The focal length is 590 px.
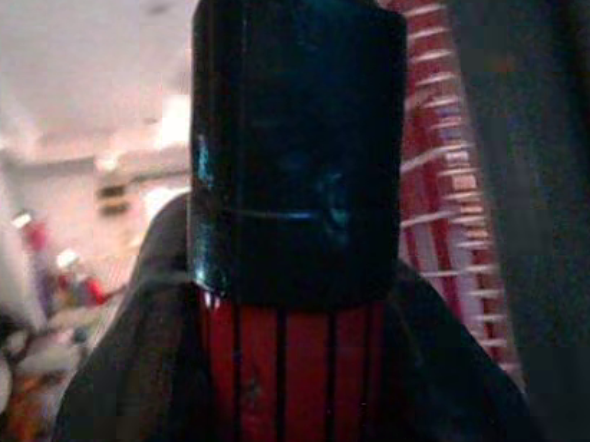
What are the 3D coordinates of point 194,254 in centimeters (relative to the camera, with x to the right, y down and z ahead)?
(-1.1, 0.4, 6.4)

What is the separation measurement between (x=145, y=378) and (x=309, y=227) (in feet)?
0.073

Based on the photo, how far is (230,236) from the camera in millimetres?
60

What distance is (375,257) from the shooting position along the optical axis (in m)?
0.062

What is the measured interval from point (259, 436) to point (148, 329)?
17 millimetres

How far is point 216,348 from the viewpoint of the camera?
2.45 inches

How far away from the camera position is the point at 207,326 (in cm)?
6.3

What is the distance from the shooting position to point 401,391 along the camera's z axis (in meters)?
0.063

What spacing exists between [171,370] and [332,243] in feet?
0.068

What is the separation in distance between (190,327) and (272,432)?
14 millimetres

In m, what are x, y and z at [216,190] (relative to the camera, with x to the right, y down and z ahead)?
(-0.008, -0.003, 0.060)

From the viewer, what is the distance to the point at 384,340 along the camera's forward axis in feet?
0.220

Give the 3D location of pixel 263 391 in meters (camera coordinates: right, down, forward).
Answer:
(-0.003, 0.018, 0.062)

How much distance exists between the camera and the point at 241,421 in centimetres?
6.2

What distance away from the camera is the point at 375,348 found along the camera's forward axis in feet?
0.209

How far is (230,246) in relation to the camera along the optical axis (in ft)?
0.197
